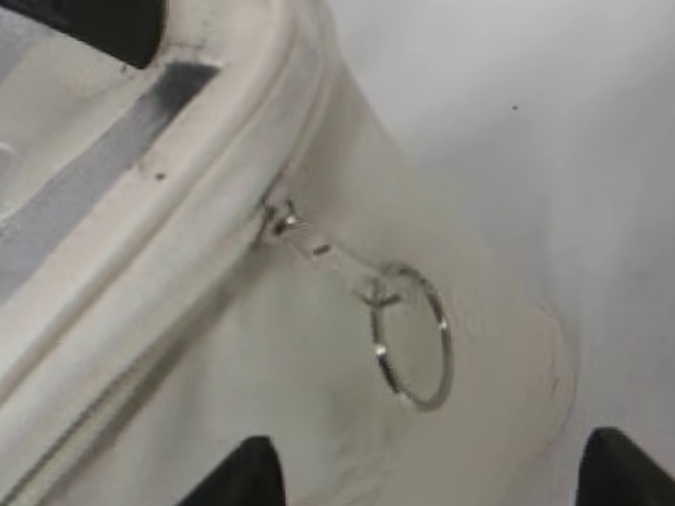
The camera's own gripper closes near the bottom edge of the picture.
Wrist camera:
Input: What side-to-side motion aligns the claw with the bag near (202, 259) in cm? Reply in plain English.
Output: The sideways correction needed to align the end effector with the bag near (202, 259) is 3.4 centimetres left.
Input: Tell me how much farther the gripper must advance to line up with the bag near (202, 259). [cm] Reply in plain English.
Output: Only counting the approach direction, the bag near (202, 259) is forward of the fingertip plane by 0.7 centimetres.
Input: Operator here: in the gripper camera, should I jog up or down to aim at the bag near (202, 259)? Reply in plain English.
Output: To point straight at the bag near (202, 259), the robot's hand shifts in its camera picture up.
